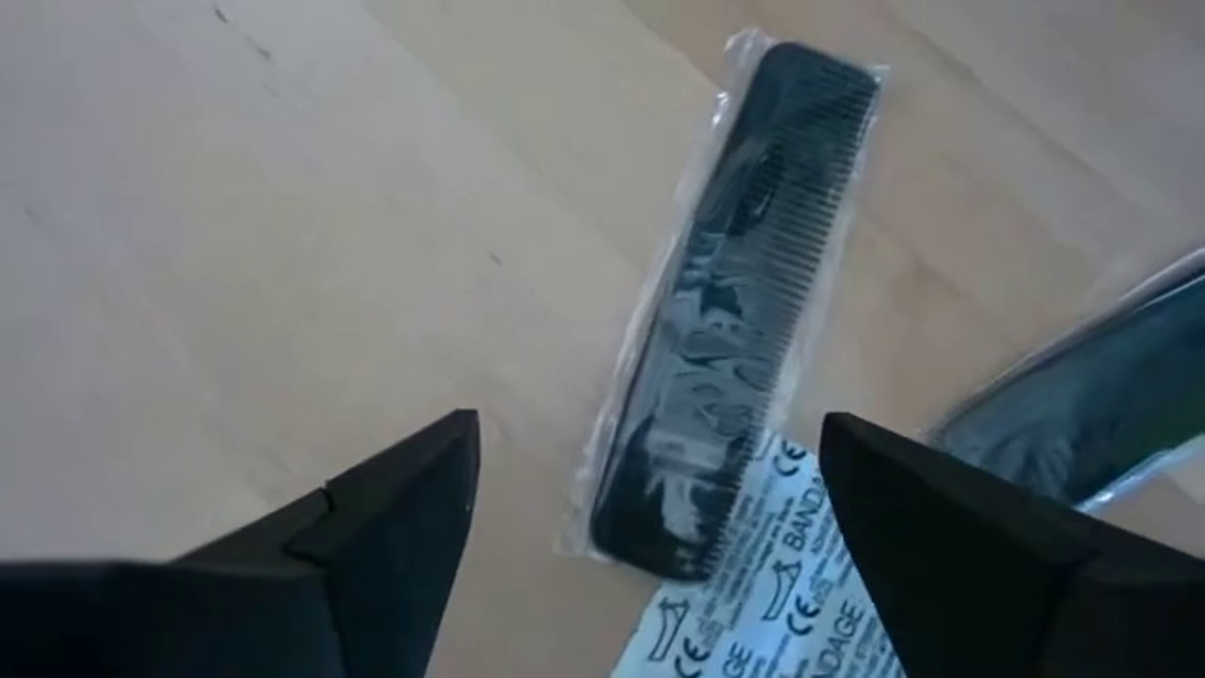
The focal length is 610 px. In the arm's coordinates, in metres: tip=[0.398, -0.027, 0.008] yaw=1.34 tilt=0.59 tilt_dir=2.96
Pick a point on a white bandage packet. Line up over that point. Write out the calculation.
White bandage packet: at (763, 584)
Where the gripper would land: (651, 445)
Offset right in the image ≈ 0.022 m
Offset up in the image ≈ -0.028 m
Image right, in the arm's axes = (cos(yaw), sin(yaw)) = (cos(1.34), sin(1.34)) = (0.229, 0.973)
Image up, in the arm's axes = (-sin(yaw), cos(yaw)) = (-0.973, 0.229)
Move = offset right * image right + offset up * image up = 0.022 * (0.229, 0.973) + (-0.028) * (-0.973, 0.229) = (0.032, 0.015) m
Target = tip + move = (0.398, -0.027) + (0.032, 0.015) = (0.430, -0.012) m
Length of the move = sqrt(0.032^2 + 0.015^2) = 0.035 m
Lined up before the move (within 0.02 m)? 0.035 >= 0.02, so no
